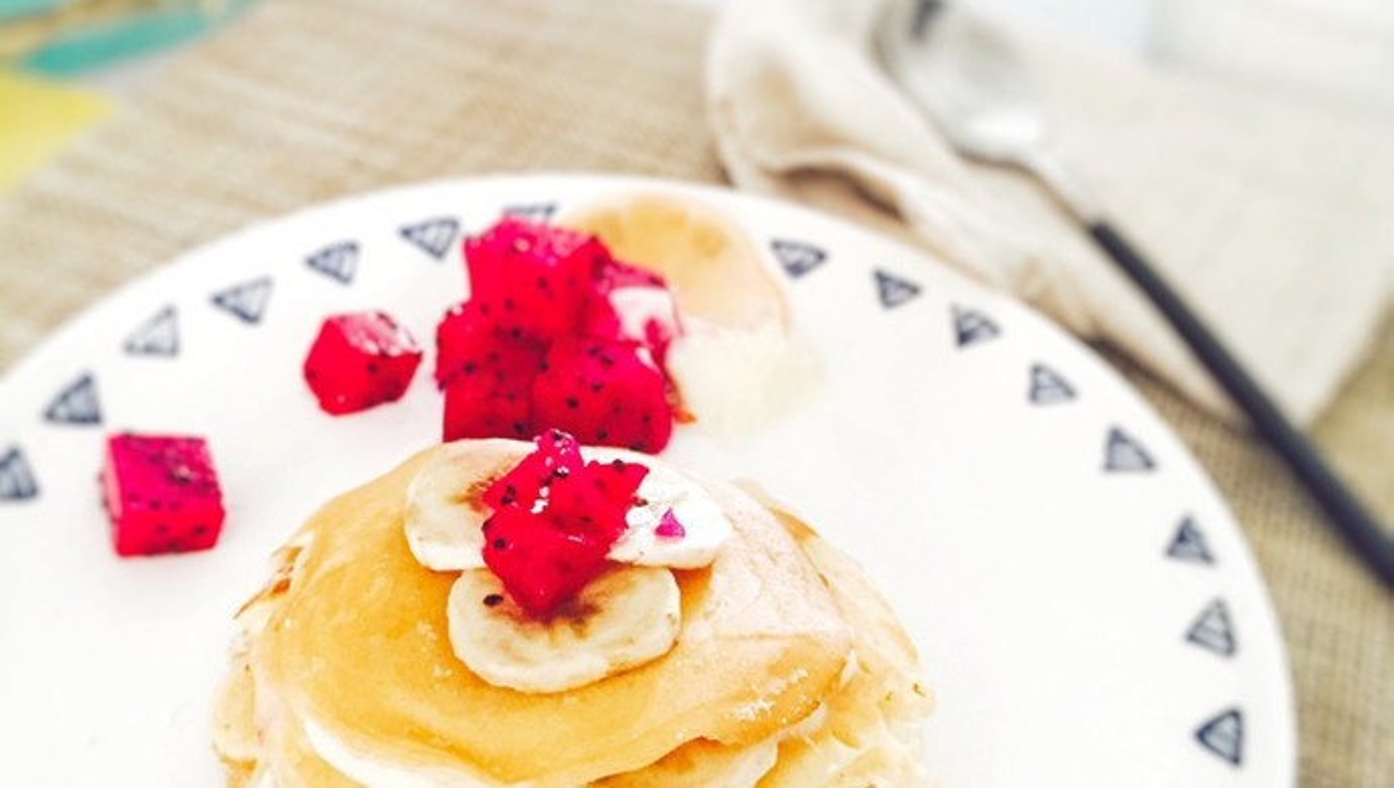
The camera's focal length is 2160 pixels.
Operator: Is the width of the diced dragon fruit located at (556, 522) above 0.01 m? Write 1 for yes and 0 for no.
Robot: 1
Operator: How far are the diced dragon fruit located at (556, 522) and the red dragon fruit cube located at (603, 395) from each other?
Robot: 0.060 m.
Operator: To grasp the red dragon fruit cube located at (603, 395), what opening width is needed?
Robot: 0.019 m.
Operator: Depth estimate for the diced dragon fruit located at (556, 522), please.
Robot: 0.332 m.
